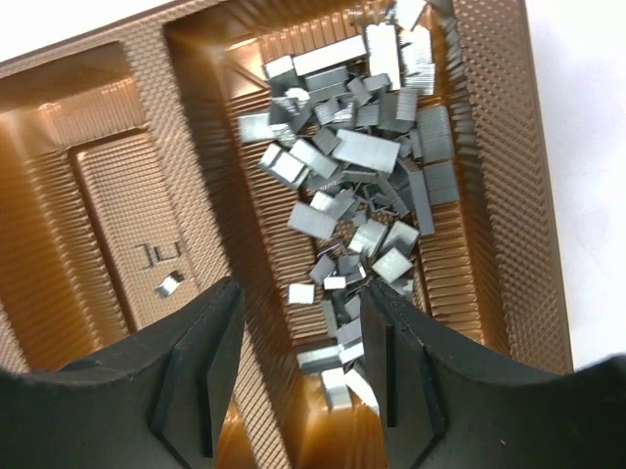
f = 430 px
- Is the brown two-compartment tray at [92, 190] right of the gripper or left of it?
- left
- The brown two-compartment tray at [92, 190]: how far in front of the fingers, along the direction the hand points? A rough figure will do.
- 3 in
